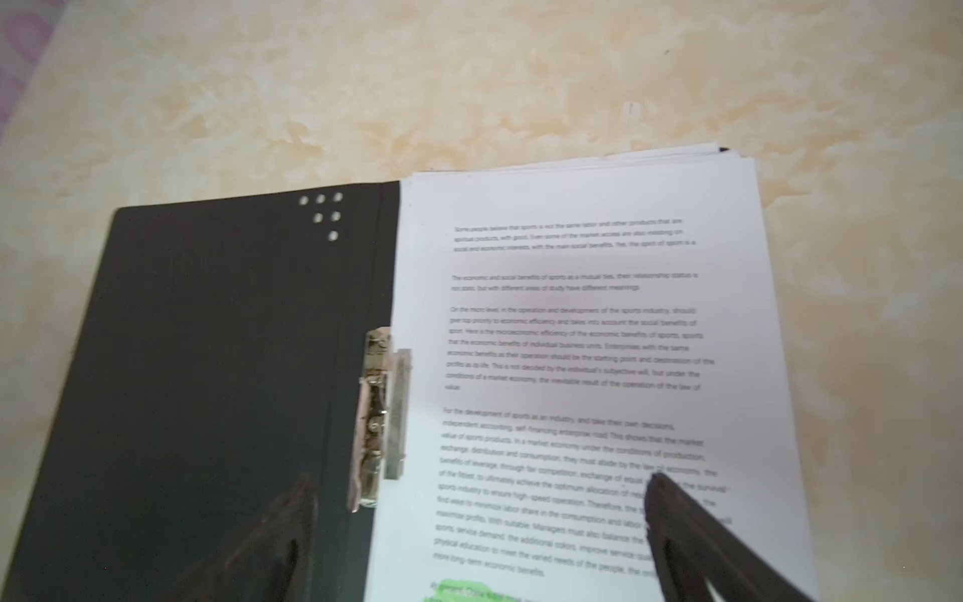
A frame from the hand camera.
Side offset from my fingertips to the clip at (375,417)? 2.4 in left to line up with the clip at (375,417).
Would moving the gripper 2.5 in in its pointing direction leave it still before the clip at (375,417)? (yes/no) yes
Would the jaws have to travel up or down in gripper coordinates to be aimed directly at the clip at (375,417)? In the tool frame, the vertical direction toward the clip at (375,417) is down.
